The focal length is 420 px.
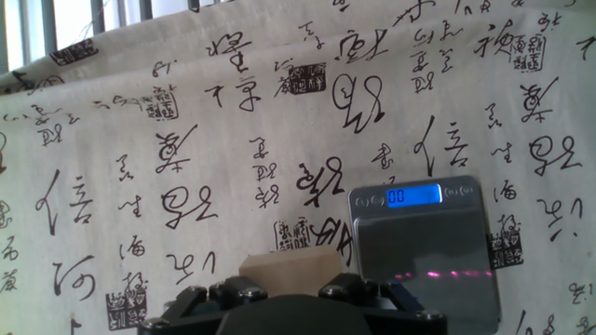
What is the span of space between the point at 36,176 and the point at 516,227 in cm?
37.5

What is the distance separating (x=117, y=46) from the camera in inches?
12.78

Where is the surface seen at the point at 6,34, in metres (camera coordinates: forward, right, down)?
(0.336, -0.236, -0.103)

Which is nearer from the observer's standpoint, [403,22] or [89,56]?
[89,56]

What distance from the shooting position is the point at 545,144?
34.1 cm

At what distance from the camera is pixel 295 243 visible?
0.326 meters

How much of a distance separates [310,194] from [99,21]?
8.62 inches

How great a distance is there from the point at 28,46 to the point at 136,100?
4.09 inches

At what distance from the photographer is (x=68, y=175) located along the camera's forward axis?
324 millimetres

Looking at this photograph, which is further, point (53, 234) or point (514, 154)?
point (514, 154)

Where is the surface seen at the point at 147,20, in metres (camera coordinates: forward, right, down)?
(0.325, -0.117, -0.110)

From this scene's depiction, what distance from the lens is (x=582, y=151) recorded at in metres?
0.342

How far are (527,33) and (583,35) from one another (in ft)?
0.147

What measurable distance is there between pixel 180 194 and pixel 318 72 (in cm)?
14.4

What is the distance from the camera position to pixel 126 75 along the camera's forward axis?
0.295 metres

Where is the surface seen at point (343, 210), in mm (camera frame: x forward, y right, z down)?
(330, 34, 37)

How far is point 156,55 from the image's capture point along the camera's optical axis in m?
0.330

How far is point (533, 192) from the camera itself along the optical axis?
13.30 inches

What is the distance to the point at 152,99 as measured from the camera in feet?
1.064

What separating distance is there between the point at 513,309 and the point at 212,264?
0.774ft
